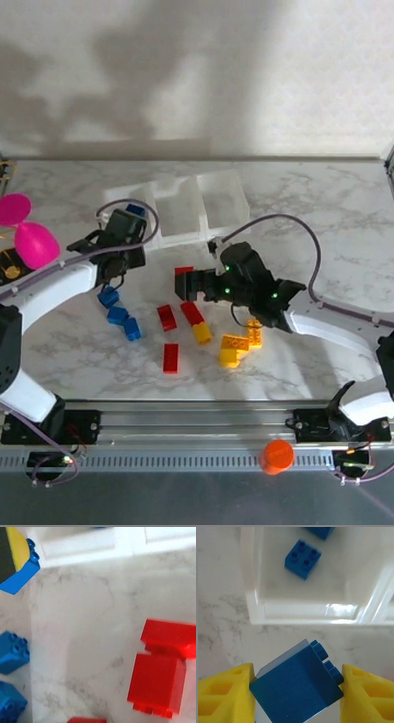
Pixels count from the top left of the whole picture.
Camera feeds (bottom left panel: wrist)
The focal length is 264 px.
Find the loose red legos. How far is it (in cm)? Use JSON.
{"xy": [156, 684], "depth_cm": 18.7}
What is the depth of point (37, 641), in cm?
30.9
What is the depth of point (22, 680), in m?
0.300
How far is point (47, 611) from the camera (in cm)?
31.8
